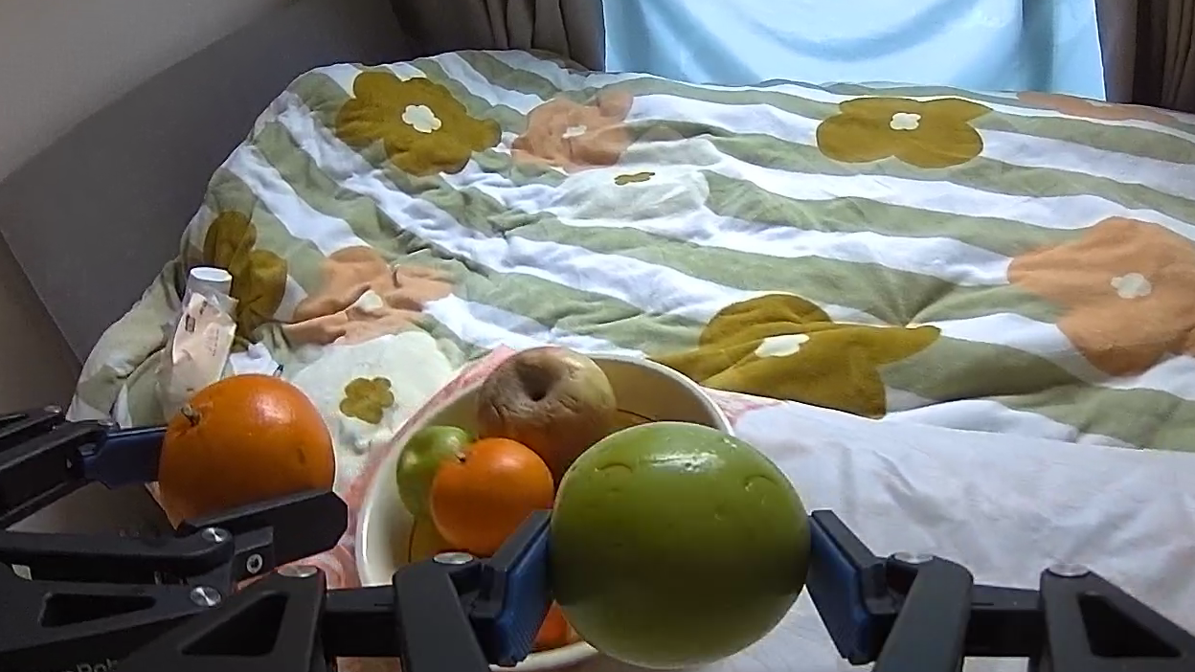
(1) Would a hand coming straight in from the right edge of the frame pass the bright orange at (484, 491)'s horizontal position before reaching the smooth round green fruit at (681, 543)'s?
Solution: No.
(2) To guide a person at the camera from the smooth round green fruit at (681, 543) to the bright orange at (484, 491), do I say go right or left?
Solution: Left.
